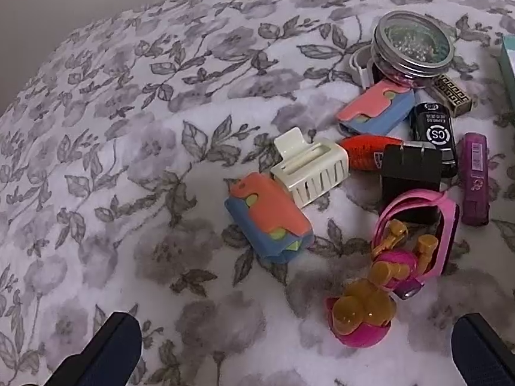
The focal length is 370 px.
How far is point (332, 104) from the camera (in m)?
0.324
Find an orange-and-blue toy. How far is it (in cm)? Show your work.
Position in the image: (277, 230)
Opposite edges: (243, 233), (293, 201)
Apparent span = √((293 − 243)² + (233 − 201)²) = 59 px
True span ≈ 4.2 cm
Depth = focal length × true span / apparent span = 370 × 4.2 / 59 = 26.3 cm
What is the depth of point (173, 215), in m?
0.302
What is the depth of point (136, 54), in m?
0.484
